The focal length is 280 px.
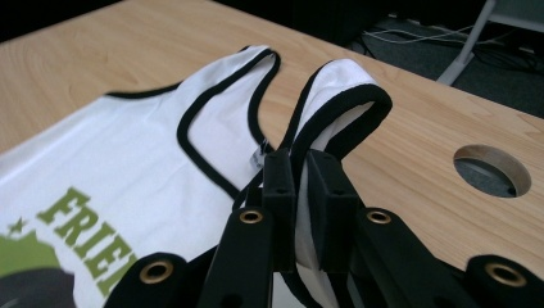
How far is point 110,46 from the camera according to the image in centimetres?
35.8

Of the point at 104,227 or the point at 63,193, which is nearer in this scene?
the point at 104,227

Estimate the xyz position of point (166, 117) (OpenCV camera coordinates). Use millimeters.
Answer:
(-95, -34, 251)

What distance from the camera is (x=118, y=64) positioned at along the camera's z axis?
32.8 cm

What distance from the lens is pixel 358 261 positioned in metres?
0.070

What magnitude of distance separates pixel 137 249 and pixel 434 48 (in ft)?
6.314

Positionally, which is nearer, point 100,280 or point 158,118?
point 100,280

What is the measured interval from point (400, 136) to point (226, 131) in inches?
5.78

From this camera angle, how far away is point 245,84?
283 millimetres

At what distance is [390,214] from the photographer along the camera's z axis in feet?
0.233

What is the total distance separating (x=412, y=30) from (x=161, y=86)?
196.8 cm

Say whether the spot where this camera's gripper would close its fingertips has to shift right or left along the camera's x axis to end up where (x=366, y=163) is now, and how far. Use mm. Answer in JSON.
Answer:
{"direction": "right", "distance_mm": 64}

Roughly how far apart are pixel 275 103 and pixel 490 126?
187 millimetres

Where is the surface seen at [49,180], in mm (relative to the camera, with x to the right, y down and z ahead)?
(-172, 20, 214)

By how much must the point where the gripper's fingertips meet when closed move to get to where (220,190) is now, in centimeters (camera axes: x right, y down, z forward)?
(-4.5, 1.7, 8.6)

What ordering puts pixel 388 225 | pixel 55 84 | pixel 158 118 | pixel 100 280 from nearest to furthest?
pixel 388 225
pixel 100 280
pixel 158 118
pixel 55 84

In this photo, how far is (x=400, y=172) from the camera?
207 millimetres

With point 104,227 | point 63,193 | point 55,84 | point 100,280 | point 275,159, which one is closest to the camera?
point 275,159

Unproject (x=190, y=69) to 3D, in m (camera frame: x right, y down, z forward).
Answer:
(-0.091, -0.095, 0.313)

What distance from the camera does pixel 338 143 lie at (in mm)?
125

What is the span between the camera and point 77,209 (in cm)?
19.6

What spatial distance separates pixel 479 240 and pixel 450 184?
42 mm

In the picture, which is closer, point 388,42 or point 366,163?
point 366,163

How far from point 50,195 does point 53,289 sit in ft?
0.245

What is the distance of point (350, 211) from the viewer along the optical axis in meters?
0.073

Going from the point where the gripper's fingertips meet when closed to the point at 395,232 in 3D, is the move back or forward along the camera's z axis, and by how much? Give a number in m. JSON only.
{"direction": "back", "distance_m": 0.049}

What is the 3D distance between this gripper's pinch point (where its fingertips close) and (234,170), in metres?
0.106
